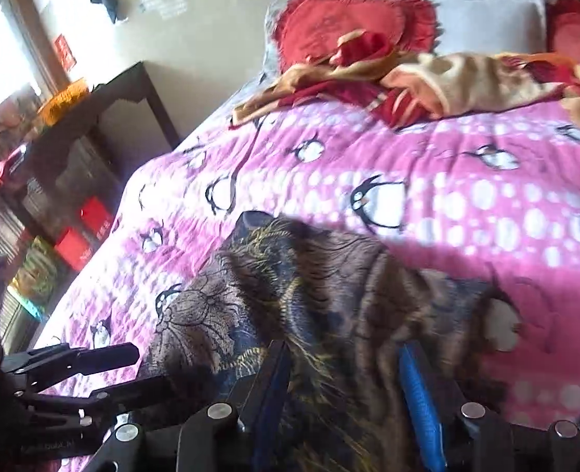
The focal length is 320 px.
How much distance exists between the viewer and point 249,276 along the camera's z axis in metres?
0.23

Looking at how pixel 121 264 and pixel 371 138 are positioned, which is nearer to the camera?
pixel 371 138

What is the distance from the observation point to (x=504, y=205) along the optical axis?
0.19m

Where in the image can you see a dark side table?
[54,148]

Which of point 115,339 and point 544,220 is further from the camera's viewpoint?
point 115,339

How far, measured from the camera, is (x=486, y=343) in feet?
0.54

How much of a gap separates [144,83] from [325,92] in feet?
5.17

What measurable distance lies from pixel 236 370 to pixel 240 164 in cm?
25.4

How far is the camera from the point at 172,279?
0.34 m

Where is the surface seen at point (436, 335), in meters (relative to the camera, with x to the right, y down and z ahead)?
(0.074, 0.051, 0.146)

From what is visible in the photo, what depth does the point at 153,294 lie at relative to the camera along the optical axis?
334 millimetres

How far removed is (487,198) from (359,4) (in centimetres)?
67.1

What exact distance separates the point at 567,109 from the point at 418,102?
185 millimetres

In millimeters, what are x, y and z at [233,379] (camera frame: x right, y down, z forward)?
(-39, 91, 191)

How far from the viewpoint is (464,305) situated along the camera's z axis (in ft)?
0.49

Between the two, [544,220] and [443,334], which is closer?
[443,334]

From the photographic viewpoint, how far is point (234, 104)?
0.83m

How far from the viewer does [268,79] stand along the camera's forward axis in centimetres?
91.7
